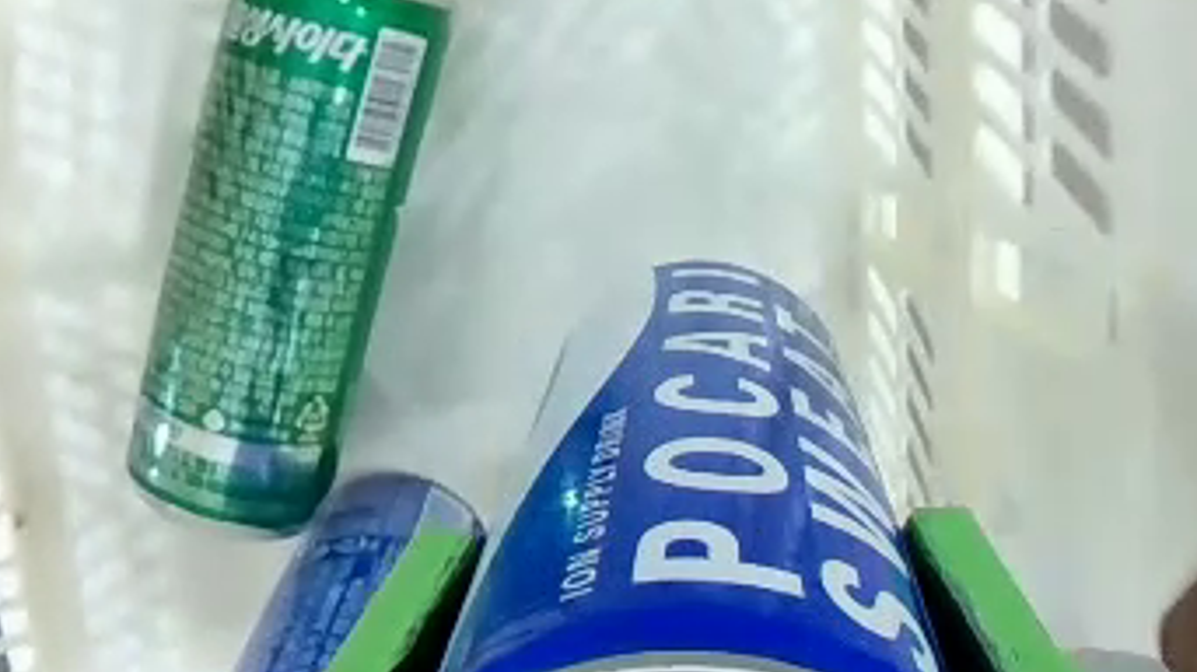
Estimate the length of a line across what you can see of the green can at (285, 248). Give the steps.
Real span: about 4.8 cm
Edge pixels: (178, 220), (381, 274)
Span in pixels = sqrt((381 - 178)^2 + (274 - 220)^2) = 210 px
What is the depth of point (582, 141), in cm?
31.9
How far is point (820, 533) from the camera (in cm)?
12.2
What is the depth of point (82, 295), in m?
0.31
